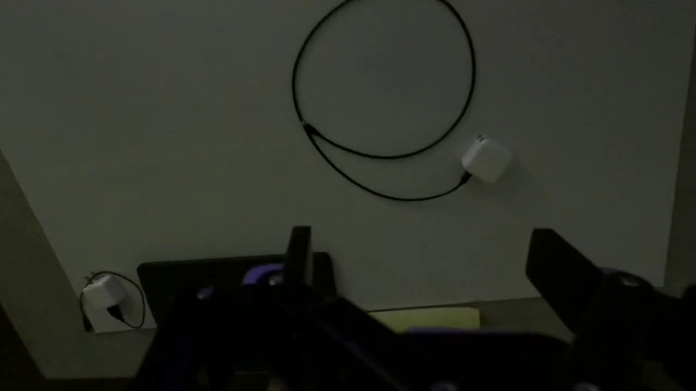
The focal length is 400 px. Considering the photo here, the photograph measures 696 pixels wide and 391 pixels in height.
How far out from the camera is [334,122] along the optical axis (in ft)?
1.680

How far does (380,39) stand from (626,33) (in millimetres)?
269

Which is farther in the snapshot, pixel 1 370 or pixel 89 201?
pixel 1 370

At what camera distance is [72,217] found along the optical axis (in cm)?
61.6

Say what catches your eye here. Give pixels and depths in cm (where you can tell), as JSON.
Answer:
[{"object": "plug block", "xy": [488, 159], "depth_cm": 47.8}, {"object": "cable", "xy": [402, 200]}]

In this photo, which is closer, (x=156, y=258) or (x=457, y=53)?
(x=457, y=53)

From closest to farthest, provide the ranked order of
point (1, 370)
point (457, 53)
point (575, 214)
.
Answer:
point (457, 53), point (575, 214), point (1, 370)

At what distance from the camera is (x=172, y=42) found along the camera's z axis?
19.51 inches

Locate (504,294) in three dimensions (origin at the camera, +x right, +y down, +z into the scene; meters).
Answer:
(0.225, 0.142, 0.582)

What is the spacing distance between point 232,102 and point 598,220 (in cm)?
50.1

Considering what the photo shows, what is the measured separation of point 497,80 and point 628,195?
8.98 inches

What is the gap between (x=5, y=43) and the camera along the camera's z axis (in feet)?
1.704

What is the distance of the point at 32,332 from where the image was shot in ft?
2.413

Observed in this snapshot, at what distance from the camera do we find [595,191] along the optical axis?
50.9 centimetres

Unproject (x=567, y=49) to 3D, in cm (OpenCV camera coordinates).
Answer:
(24.6, -16.8, 45.2)

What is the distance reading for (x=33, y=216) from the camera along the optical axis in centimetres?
63.1

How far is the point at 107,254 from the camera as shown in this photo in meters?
0.636

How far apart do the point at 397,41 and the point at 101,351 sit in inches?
29.25
